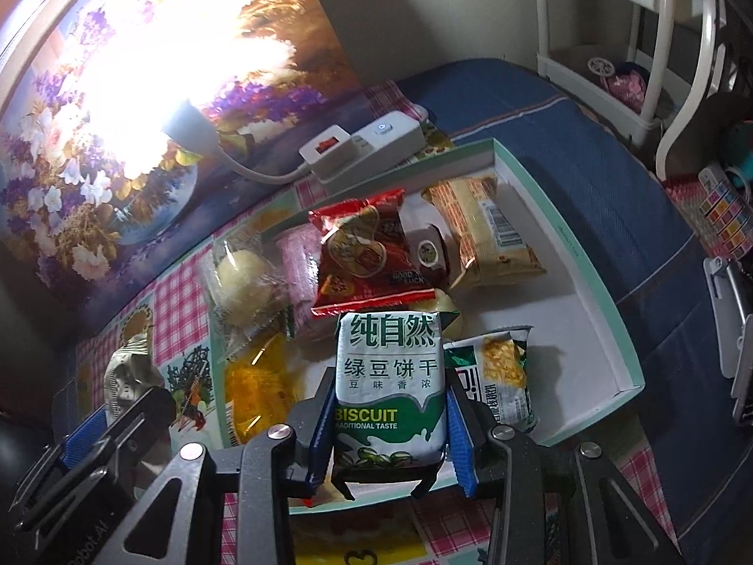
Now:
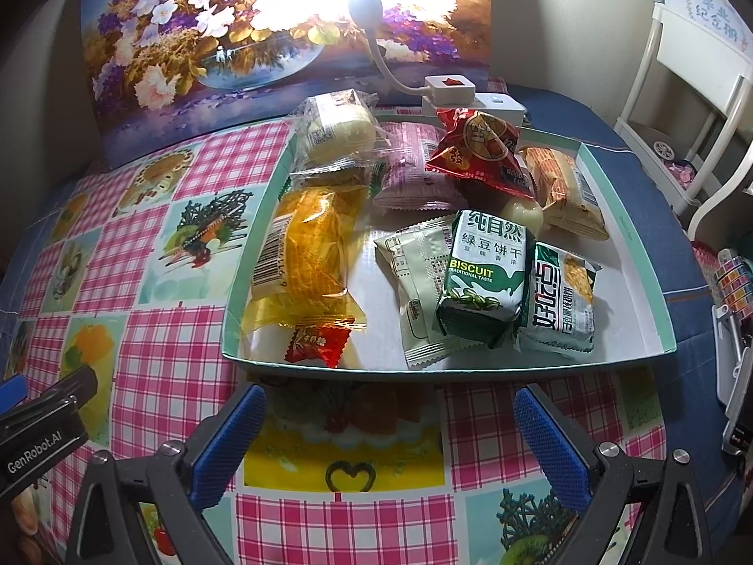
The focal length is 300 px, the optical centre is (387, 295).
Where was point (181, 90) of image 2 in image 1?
[110, 255]
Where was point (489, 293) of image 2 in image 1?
[395, 447]
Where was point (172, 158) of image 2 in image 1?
[137, 317]
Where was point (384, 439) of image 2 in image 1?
[373, 533]
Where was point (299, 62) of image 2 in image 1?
[186, 189]
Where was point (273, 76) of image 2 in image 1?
[173, 212]
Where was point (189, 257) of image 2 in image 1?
[190, 421]
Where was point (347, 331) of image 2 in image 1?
hidden
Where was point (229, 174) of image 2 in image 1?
[184, 329]
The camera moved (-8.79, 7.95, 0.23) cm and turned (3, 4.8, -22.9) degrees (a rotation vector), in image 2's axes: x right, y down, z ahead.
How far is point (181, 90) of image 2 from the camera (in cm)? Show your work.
In image 1: (110, 255)
Lens distortion: too large to triangulate
Depth by eye ≈ 25.5 cm
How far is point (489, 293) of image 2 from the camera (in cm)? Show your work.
In image 1: (395, 447)
Lens distortion: too large to triangulate
Depth by eye ≈ 13.8 cm
